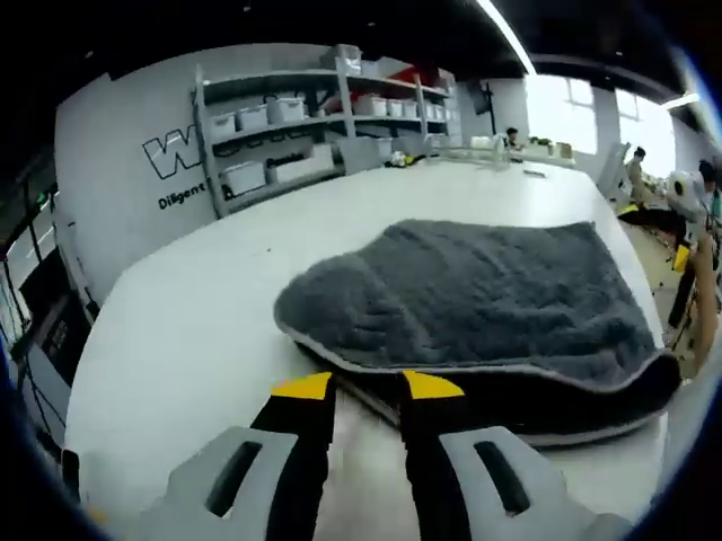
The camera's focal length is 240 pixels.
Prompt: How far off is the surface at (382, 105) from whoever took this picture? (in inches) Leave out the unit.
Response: 102.9

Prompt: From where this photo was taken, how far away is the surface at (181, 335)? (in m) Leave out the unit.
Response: 0.232

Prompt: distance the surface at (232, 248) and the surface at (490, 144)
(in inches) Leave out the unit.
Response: 44.4

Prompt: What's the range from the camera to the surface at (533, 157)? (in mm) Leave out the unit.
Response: 2390

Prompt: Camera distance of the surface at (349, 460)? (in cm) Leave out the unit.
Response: 11.2

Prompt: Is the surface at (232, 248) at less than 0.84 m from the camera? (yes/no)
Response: yes

